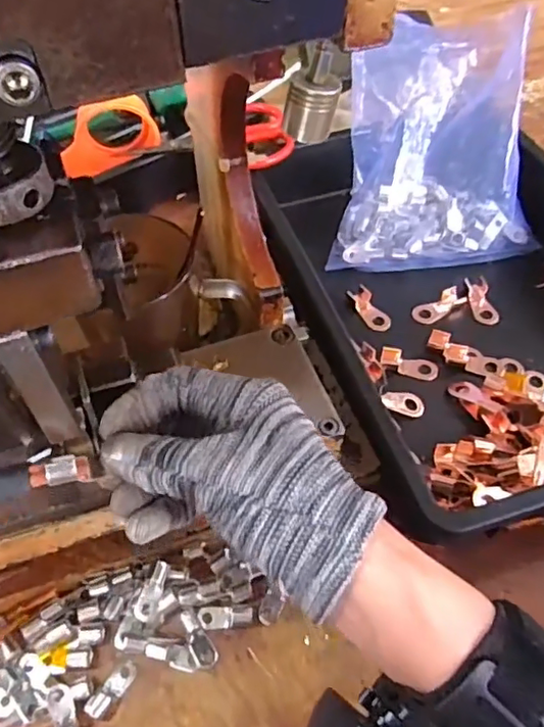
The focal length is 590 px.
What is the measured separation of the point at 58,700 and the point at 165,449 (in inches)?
6.84

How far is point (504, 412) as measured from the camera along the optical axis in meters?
0.41

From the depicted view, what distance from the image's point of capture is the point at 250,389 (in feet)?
0.81

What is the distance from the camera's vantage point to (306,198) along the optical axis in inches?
22.91

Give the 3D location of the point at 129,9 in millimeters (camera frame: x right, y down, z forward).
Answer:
(-34, -85, 138)

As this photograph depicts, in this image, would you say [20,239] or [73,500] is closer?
[20,239]

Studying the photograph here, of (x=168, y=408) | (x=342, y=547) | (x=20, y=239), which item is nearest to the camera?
(x=20, y=239)

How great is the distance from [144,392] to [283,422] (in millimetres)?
67

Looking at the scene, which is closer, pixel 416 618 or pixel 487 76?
pixel 416 618

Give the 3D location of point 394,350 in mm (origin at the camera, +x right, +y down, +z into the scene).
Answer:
(91, -10, 444)

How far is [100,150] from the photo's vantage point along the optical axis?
53.8cm

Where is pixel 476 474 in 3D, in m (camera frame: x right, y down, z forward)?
(0.131, 0.071, 0.384)

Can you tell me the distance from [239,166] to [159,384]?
0.17 metres

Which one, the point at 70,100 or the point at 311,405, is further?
the point at 311,405

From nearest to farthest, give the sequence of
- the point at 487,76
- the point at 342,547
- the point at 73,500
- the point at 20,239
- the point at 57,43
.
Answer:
the point at 57,43, the point at 20,239, the point at 342,547, the point at 73,500, the point at 487,76

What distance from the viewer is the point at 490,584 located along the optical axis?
1.171ft

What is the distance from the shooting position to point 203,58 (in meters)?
0.15

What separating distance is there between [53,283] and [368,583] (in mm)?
149

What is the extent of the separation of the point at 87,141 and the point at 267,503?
44.4cm

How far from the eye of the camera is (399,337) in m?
0.46

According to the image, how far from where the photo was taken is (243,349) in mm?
357

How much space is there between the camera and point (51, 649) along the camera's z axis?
1.079 feet

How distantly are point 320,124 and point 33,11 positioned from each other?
7.30 inches
